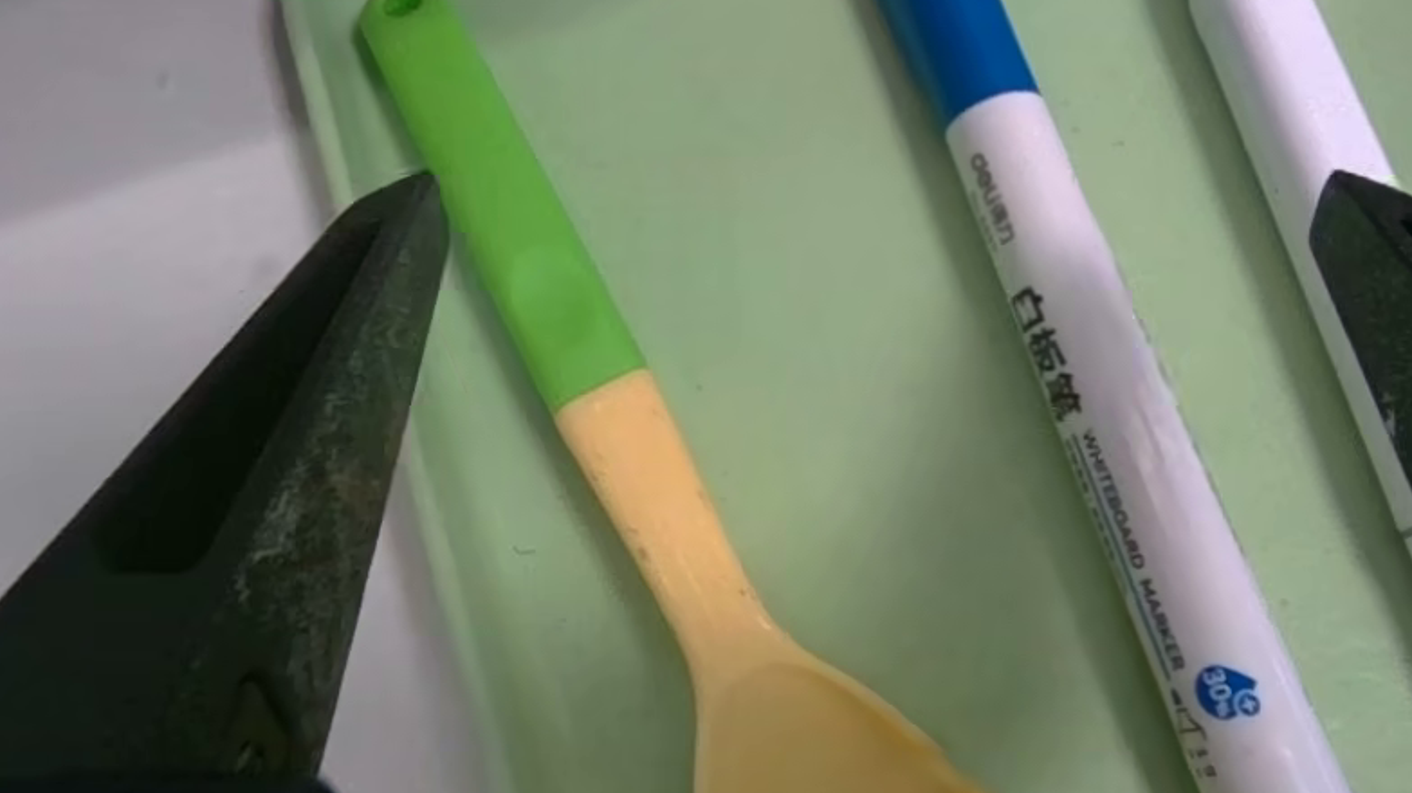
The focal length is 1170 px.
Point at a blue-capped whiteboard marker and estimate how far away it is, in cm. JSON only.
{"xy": [1256, 745], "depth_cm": 13.8}
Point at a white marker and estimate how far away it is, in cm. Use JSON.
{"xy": [1286, 87], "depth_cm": 17.4}
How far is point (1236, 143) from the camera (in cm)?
18.6
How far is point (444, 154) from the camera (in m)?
0.172
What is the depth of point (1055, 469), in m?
0.166
